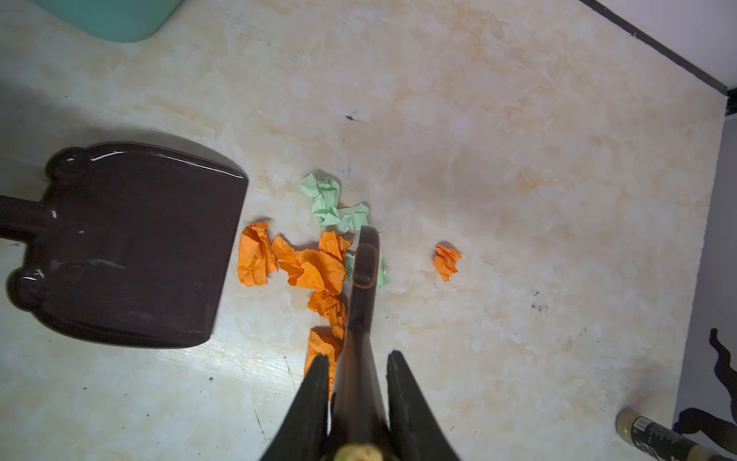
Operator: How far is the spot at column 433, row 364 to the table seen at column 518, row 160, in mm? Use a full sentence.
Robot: Taking depth into account, the spot at column 433, row 364 and the table seen at column 518, row 160 are 265 millimetres apart.
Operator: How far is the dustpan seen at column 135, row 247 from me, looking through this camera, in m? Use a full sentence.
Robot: In this image, the depth of the dustpan seen at column 135, row 247 is roughly 0.245 metres.
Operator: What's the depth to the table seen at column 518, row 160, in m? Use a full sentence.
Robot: The distance from the camera to the table seen at column 518, row 160 is 0.339 metres.
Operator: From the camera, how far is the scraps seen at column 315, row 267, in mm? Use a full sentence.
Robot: The z-distance from the camera to the scraps seen at column 315, row 267 is 272 millimetres.
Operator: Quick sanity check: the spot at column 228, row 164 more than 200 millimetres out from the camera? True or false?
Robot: true
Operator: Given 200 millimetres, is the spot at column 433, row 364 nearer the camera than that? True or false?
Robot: false
